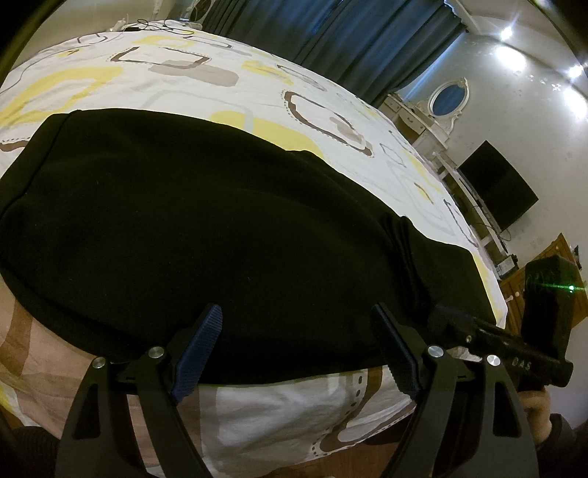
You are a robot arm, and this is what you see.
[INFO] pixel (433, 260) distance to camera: 10.4in
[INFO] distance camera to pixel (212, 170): 6.3in
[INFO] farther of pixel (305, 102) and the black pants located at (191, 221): Pixel (305, 102)
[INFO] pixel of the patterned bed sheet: (176, 74)
